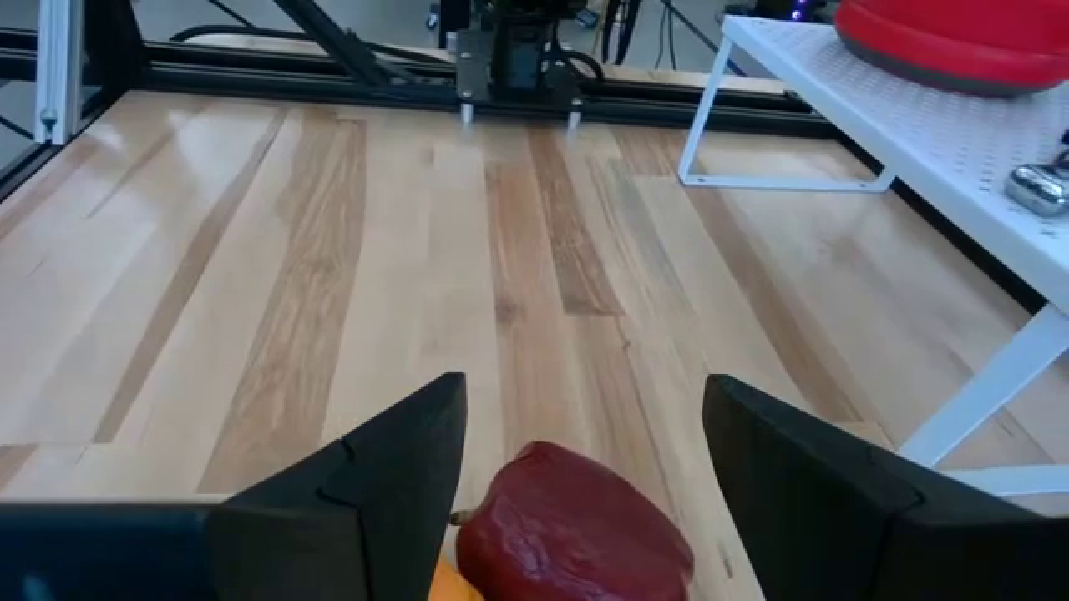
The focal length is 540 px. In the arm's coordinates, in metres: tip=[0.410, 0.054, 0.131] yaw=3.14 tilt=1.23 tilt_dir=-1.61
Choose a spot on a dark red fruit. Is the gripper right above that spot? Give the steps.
Dark red fruit: pixel (572, 518)
Spot straight below the gripper: (537, 591)
Gap right in the picture ≈ 0.012 m
Gap up in the picture ≈ 0.023 m
Picture right, in the arm's axes = (cos(yaw), sin(yaw)) = (cos(3.14), sin(3.14)) = (-1.000, 0.002)
Picture up, in the arm's axes = (-sin(yaw), cos(yaw)) = (-0.002, -1.000)
Move = gap right × picture right + gap up × picture up = 0.012 × (-1.000, 0.002) + 0.023 × (-0.002, -1.000) = (-0.012, -0.023) m
Goal = tip + move = (0.410, 0.054) + (-0.012, -0.023) = (0.398, 0.031) m
Length of the move = √((-0.012)² + (-0.023)²) = 0.026 m
Lined up (within 0.02 m)? 0.026 ≥ 0.02, so no
